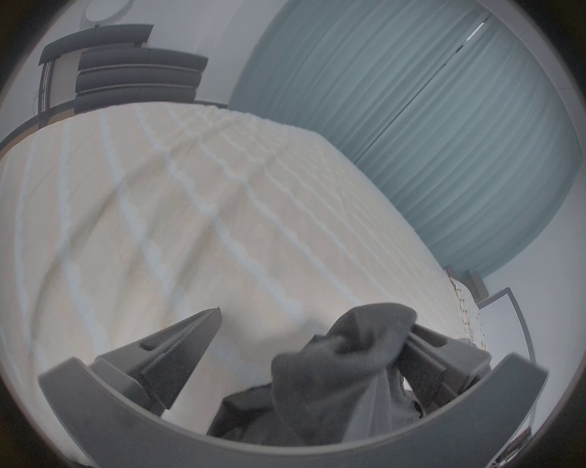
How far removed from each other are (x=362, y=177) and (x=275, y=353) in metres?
0.938

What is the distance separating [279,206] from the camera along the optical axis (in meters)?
0.241

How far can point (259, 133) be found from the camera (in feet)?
1.312

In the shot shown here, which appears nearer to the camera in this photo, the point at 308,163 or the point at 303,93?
the point at 308,163

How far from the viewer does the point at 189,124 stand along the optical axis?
24.6cm

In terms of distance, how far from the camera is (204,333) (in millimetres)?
70

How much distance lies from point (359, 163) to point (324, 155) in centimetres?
73.1

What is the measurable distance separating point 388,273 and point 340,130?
1.264 m

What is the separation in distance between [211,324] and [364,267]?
0.872 feet

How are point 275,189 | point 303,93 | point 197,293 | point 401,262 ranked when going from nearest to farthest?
point 197,293, point 275,189, point 401,262, point 303,93

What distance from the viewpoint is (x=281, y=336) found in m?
0.131

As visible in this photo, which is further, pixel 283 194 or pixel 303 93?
pixel 303 93

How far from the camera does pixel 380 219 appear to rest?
0.518 meters

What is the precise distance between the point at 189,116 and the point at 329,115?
1.254 meters

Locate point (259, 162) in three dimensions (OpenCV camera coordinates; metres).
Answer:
(-0.065, -0.138, 0.289)

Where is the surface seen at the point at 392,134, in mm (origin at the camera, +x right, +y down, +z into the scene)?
(760, -758, 957)

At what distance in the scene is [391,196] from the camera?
1166 millimetres

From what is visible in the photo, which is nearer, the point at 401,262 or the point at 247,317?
the point at 247,317

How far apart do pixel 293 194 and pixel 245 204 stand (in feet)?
0.359

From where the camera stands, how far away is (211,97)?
1319 mm

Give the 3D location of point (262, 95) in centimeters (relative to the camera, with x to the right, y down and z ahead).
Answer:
(-31.6, -143.6, 130.1)

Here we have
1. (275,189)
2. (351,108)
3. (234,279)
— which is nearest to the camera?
(234,279)

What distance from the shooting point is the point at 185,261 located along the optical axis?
121 millimetres
